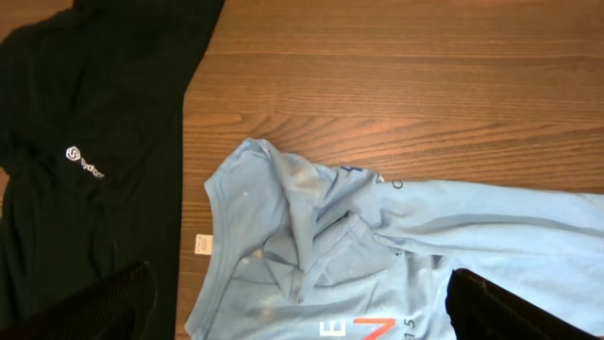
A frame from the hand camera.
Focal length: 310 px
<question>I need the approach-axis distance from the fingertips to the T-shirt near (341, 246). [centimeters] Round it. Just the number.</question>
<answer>24</answer>
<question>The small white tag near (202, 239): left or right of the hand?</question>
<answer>left</answer>
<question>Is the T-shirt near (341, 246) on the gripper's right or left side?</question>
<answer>right</answer>
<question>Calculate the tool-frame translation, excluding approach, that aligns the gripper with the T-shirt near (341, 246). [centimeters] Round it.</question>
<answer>right: 5; down: 19</answer>
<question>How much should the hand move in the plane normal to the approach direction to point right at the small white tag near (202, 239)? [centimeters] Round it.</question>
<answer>left: 14; down: 19</answer>
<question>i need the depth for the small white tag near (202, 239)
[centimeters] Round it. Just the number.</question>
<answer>41</answer>
